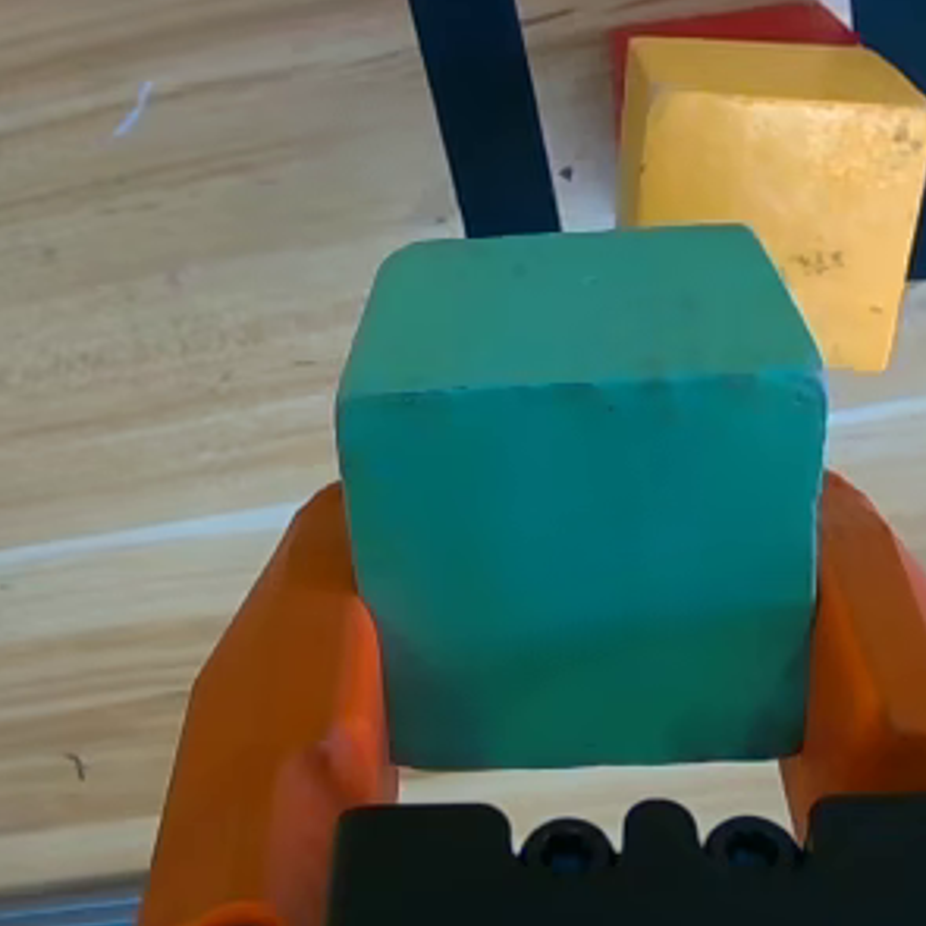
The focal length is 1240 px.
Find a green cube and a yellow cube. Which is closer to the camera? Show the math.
Green cube: at (582, 415), depth ~ 10.0 cm
Yellow cube: at (798, 142), depth ~ 16.7 cm
Compare the depths: 10.0 < 16.7
Closer: green cube
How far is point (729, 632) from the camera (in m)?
0.110
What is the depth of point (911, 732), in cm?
9.4
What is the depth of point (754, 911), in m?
0.070
